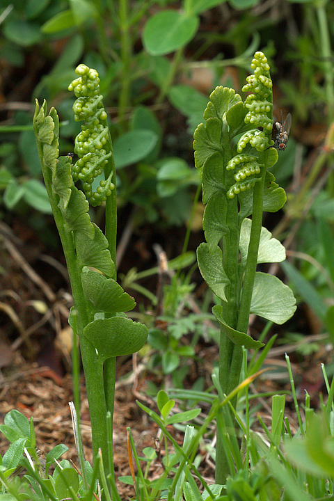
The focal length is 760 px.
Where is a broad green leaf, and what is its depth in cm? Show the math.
Position in the image: (115, 336)
Opposite edges: (83, 335), (147, 337)
Size in pixels = sqrt((147 - 83)**2 + (337 - 335)**2) = 64 px
True size ~ 1.1 cm
Depth = focal length * true size / size in pixels = 760 * 1.1 / 64 = 13.1 cm
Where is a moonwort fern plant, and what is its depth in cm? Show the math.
Position in the image: (232, 222)
Opposite edges: (221, 483), (259, 51)
Size in pixels = sqrt((259 - 221)**2 + (483 - 51)**2) = 434 px
True size ~ 8.0 cm
Depth = focal length * true size / size in pixels = 760 * 8.0 / 434 = 14.0 cm
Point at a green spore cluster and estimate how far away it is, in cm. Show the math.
Position in the image: (92, 136)
Opposite edges: (83, 64), (97, 204)
Size in pixels = sqrt((97 - 83)**2 + (204 - 64)**2) = 141 px
True size ~ 2.5 cm
Depth = focal length * true size / size in pixels = 760 * 2.5 / 141 = 13.5 cm
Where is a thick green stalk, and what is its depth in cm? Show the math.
Position in the image: (112, 249)
Opposite edges: (109, 132), (112, 474)
Size in pixels = sqrt((112 - 109)**2 + (474 - 132)**2) = 342 px
True size ~ 6.3 cm
Depth = focal length * true size / size in pixels = 760 * 6.3 / 342 = 14.0 cm
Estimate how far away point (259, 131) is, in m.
0.13
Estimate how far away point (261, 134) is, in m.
0.13
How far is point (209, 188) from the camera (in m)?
0.14
